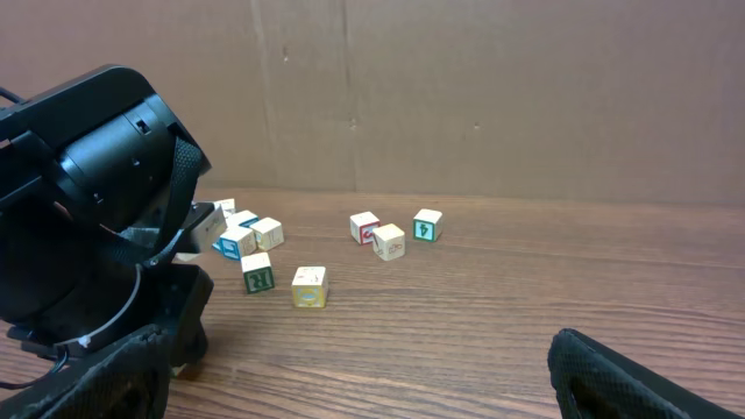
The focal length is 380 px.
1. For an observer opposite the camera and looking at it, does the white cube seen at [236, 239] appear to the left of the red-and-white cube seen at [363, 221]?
no
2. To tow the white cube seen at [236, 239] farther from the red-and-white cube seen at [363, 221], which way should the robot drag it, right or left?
left
